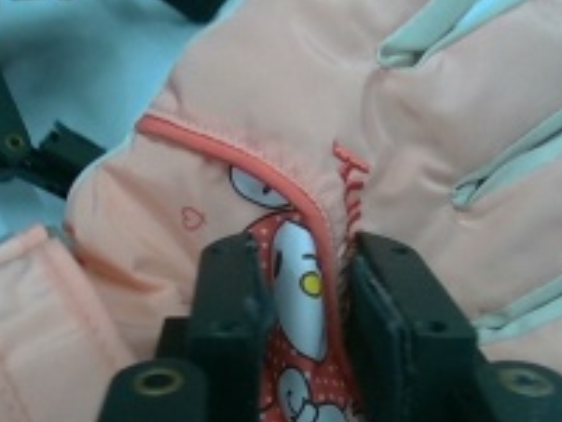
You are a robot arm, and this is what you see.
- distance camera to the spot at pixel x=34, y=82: 25 centimeters
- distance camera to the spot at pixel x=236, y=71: 12 centimeters
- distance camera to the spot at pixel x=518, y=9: 13 centimeters
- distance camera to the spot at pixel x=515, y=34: 12 centimeters
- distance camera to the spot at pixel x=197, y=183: 12 centimeters
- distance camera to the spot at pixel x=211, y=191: 12 centimeters
